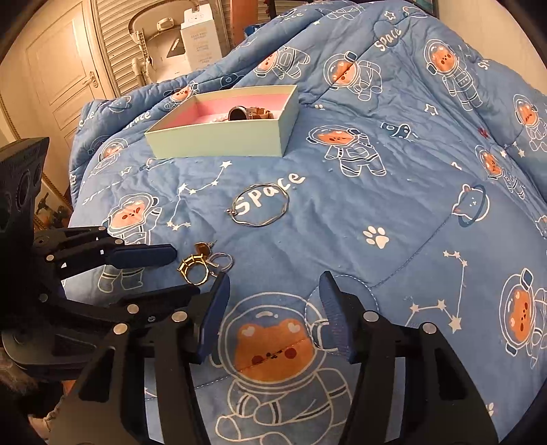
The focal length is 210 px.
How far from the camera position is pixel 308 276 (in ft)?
0.458

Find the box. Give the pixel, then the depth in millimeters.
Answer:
[222, 133], 224 millimeters

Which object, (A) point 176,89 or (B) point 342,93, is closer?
(B) point 342,93

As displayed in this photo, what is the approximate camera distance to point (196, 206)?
0.638ft

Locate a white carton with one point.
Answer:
(199,37)

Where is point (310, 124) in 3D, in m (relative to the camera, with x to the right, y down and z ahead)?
(0.054, -0.138, 0.277)

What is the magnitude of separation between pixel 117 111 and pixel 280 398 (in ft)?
1.775

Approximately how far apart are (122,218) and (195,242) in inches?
4.31

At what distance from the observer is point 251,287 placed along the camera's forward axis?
138 mm

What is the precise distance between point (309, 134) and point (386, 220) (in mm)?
159

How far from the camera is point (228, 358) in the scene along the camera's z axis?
0.350 ft

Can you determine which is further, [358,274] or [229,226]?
[229,226]

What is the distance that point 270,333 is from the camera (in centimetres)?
11.6

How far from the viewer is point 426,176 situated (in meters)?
0.184

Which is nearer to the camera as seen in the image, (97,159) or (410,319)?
(410,319)

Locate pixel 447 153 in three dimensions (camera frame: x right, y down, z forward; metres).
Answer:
(0.249, -0.096, 0.211)

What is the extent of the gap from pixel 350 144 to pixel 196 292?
0.744ft

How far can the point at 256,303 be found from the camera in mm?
130

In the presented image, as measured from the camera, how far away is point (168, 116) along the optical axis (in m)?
0.281
